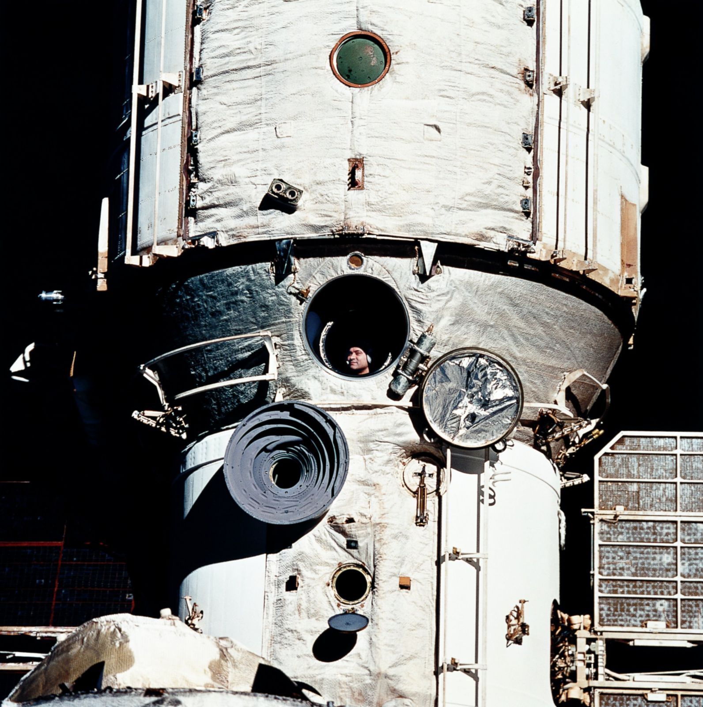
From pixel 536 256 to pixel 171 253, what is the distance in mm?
5332

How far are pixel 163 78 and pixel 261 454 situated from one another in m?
6.02

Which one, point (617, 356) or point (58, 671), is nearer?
point (58, 671)

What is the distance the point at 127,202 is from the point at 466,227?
533 centimetres

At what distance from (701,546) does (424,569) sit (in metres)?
5.58

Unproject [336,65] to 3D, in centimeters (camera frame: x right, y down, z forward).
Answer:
(-22, -422, 2261)

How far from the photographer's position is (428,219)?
72.5ft

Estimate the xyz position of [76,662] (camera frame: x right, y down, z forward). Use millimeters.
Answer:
(-3366, 3777, 18922)

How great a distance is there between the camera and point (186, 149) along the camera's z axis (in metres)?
23.1

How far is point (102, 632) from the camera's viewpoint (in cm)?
1905

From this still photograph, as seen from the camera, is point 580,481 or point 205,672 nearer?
point 205,672

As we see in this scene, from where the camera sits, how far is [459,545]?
71.9ft

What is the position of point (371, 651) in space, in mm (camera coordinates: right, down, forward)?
(270, 4090, 21219)

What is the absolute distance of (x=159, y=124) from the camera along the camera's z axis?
77.2 ft

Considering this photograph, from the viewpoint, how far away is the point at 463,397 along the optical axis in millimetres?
21922

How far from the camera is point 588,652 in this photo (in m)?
23.8

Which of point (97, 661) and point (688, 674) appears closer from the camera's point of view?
point (97, 661)

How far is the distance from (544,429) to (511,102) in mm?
4913

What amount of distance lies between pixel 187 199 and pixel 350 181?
2.53 meters

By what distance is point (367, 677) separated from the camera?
831 inches

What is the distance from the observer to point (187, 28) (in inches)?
928
